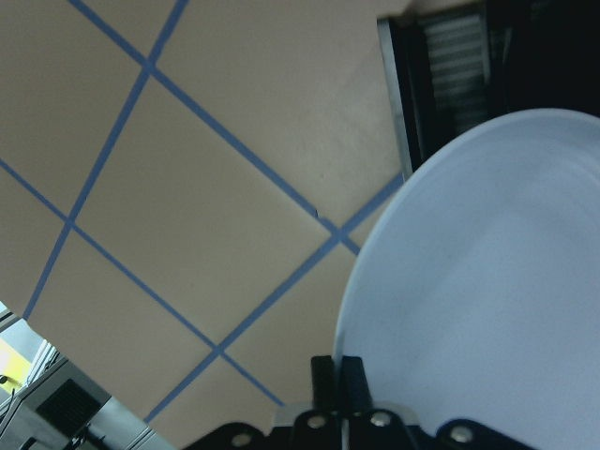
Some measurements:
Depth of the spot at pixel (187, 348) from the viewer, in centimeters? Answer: Approx. 53.9 centimeters
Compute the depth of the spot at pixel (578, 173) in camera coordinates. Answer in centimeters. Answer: Approx. 18.1 centimeters
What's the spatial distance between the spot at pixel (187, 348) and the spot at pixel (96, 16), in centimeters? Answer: Approx. 37.2 centimeters
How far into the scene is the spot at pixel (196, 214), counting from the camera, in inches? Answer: Approx. 17.8 inches
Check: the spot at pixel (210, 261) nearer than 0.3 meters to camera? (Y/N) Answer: N
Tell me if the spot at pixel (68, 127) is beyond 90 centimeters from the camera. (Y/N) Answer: N
